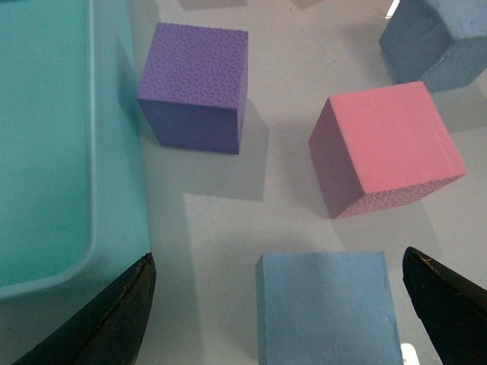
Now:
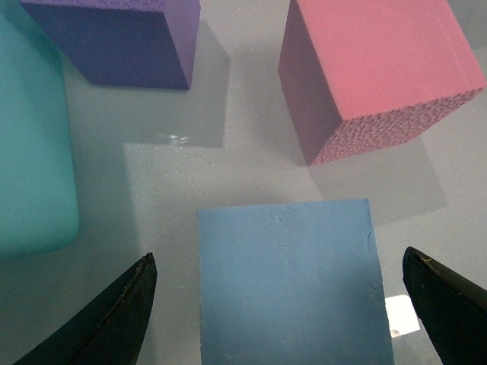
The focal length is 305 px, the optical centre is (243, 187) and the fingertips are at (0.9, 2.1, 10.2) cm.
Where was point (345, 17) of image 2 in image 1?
[366, 119]
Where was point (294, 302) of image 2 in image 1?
[332, 324]
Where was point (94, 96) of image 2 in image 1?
[161, 154]
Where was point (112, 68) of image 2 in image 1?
[183, 138]
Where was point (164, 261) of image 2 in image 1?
[219, 292]
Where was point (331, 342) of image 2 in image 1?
[358, 354]
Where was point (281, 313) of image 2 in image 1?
[323, 332]
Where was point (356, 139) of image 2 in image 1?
[372, 203]
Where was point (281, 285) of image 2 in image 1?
[322, 312]
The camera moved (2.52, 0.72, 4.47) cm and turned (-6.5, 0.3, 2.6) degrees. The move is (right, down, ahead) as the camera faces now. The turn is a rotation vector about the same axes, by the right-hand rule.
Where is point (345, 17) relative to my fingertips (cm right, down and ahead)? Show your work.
In image 1: (366, 119)
Lens distortion: small
With the camera's turn undone = (366, 119) rotated by (6.5, -0.3, -2.6) degrees = (364, 76)
Parallax in y = 76 - 17 = 59 px
Pixels from centre = 76 - 187 = -111 px
Depth = (focal length · move down - pixels from centre · move ahead) / parallax = (305 · 0.72 - (-111) · 4.47) / 59 = (219.6 - (-496.17)) / 59 = 715.77 / 59 = 12.1 cm
Right of the camera = (x - centre x) · depth / focal length = (345 - 243) · 12.1 / 305 = 4.0 cm
Down from the camera = (y - centre y) · depth / focal length = (17 - 187) · 12.1 / 305 = -6.7 cm
From the fingertips = (right, down, depth) - fingertips = (4.0, -6.7, 12.1) - (0.9, 2.1, 10.2) = (3.1, -8.8, 1.9) cm
Would the fingertips close on that exact spot? no
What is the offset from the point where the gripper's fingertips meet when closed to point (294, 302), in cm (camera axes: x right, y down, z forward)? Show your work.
In image 1: (332, 324)
Lens distortion: small
With the camera's turn undone = (332, 324) rotated by (6.5, -0.3, -2.6) degrees = (332, 280)
Parallax in x = 332 - 294 = 38 px
Pixels from centre = 332 - 243 = 89 px
Depth = (focal length · move right - pixels from centre · move ahead) / parallax = (305 · 2.52 - 89 · 4.47) / 38 = (768.6 - 397.83) / 38 = 370.77 / 38 = 9.8 cm
Right of the camera = (x - centre x) · depth / focal length = (294 - 243) · 9.8 / 305 = 1.6 cm
Down from the camera = (y - centre y) · depth / focal length = (302 - 187) · 9.8 / 305 = 3.7 cm
From the fingertips = (right, down, depth) - fingertips = (1.6, 3.7, 9.8) - (0.9, 2.1, 10.2) = (0.7, 1.6, -0.4) cm
Would the fingertips close on that exact spot? maybe
